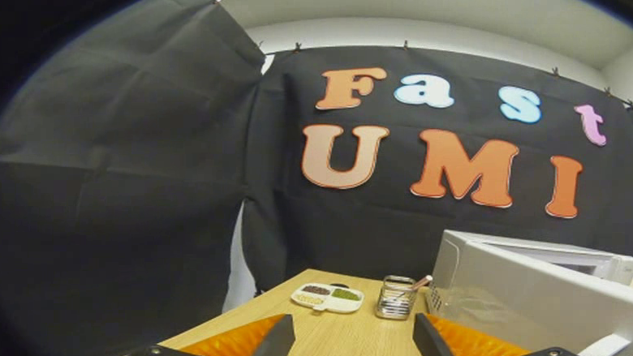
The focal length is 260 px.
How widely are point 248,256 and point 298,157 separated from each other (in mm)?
528

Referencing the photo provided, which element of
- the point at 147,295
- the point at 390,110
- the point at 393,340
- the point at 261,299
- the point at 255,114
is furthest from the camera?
the point at 255,114

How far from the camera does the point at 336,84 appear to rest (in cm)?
104.9

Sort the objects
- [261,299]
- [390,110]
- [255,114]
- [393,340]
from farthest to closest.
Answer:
[255,114]
[390,110]
[261,299]
[393,340]

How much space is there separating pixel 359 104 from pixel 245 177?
1.913ft

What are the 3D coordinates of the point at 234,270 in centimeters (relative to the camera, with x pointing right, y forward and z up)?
(-38.9, 108.4, -46.4)

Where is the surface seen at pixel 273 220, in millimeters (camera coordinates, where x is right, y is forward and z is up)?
(-185, 1087, -204)

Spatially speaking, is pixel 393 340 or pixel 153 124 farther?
pixel 153 124

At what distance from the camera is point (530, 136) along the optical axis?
0.706m

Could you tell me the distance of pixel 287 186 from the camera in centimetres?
104.6

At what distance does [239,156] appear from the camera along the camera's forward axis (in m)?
1.095

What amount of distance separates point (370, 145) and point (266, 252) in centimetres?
65.7

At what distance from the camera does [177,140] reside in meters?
0.798

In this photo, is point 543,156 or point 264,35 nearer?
point 543,156

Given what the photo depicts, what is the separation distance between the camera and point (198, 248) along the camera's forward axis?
0.892 m

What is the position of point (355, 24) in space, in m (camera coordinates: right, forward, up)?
(0.167, 1.183, 0.967)

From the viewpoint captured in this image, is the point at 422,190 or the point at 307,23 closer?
the point at 422,190

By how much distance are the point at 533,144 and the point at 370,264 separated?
80.0 cm

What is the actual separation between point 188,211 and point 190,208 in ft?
0.046

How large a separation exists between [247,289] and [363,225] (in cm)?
66.4

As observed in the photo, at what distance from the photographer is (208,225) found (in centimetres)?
93.4

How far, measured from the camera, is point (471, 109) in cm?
82.6

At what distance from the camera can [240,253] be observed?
107.9 cm
